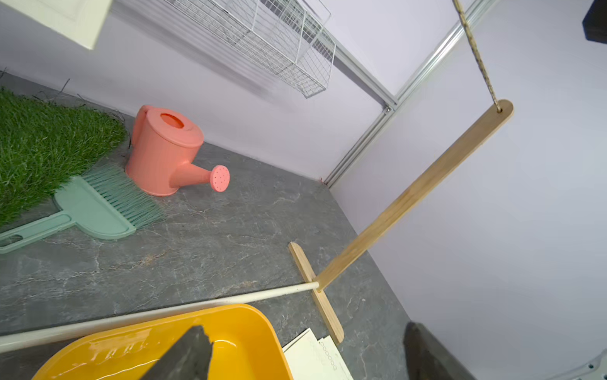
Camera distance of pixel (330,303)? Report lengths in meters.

Somewhere near 0.576 m.

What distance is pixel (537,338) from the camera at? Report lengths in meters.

Approximately 0.617 m.

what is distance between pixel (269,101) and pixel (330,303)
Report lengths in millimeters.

I get 528 mm.

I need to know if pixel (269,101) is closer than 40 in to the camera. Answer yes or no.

Yes

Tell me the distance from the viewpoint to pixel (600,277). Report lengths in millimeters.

Pixel (600,277) sits about 568 mm away.

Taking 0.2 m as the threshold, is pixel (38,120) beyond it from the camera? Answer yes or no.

Yes

